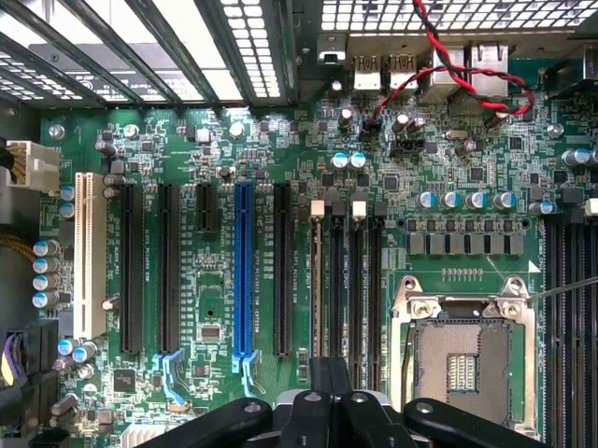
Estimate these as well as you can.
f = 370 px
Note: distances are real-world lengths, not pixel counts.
point (83, 386) / point (219, 203) distance:
126 mm
point (25, 408) to point (177, 81) dist:
157 mm
farther from camera (point (25, 408) vs point (562, 415)):
Point (562, 415)
point (219, 203) compared to point (177, 81), nearer:
Point (177, 81)
point-to-point distance point (562, 415)–point (456, 240):
109 mm
point (394, 219) camera depth:
197 mm
